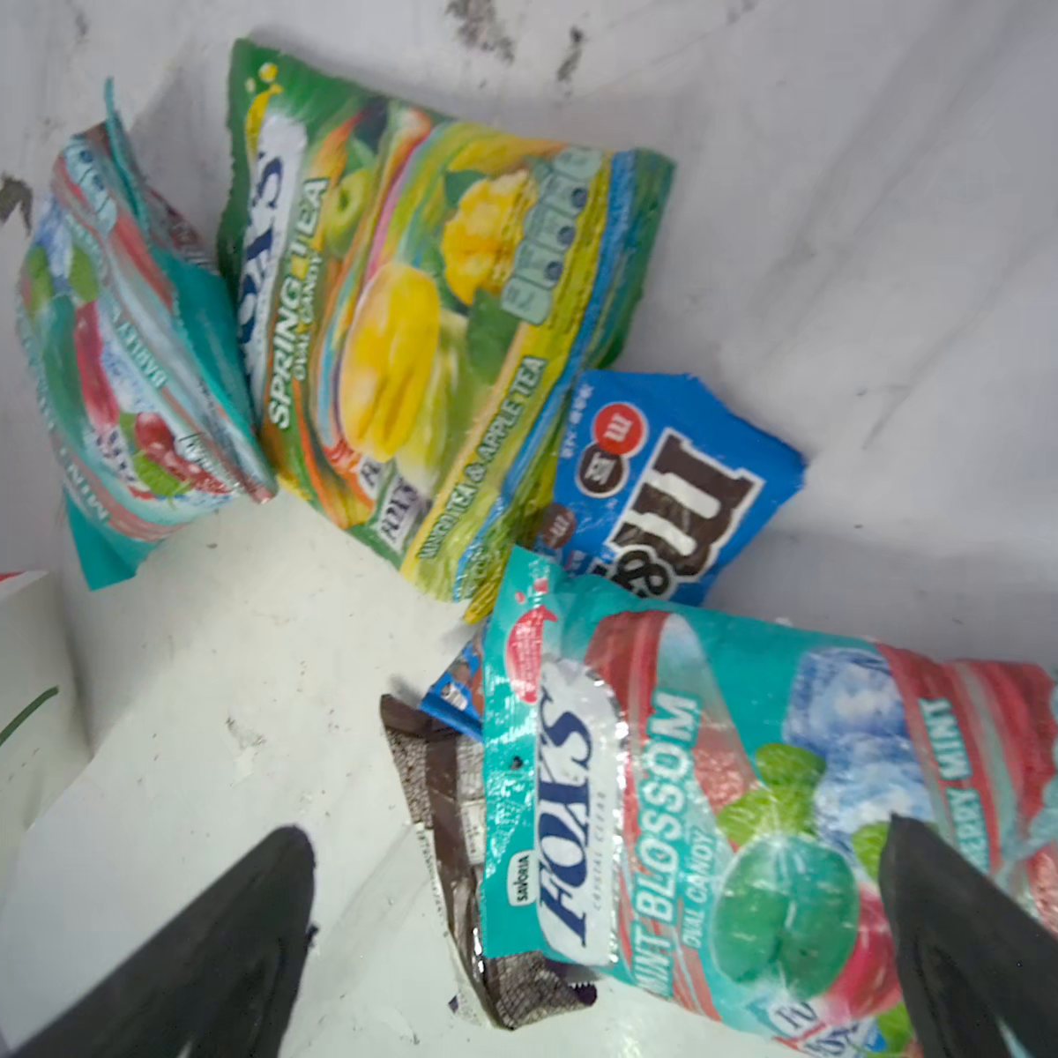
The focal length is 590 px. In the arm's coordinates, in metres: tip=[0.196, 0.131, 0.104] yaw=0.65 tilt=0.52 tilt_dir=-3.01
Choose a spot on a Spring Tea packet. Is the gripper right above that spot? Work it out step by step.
Spring Tea packet: at (432, 251)
Going straight down, the gripper lands at: (680, 696)
Gap right in the image ≈ -0.070 m
Gap up in the image ≈ 0.097 m
Image right, in the arm's axes = (cos(yaw), sin(yaw)) = (cos(0.65), sin(0.65)) = (0.796, 0.605)
Image up, in the arm's axes = (-sin(yaw), cos(yaw)) = (-0.605, 0.796)
Move = gap right × image right + gap up × image up = -0.070 × (0.796, 0.605) + 0.097 × (-0.605, 0.796) = (-0.114, 0.035) m
Target = tip + move = (0.196, 0.131) + (-0.114, 0.035) = (0.082, 0.166) m
Distance to move = √((-0.114)² + 0.035²) = 0.119 m
Lined up (within 0.02 m)? 0.119 ≥ 0.02, so no
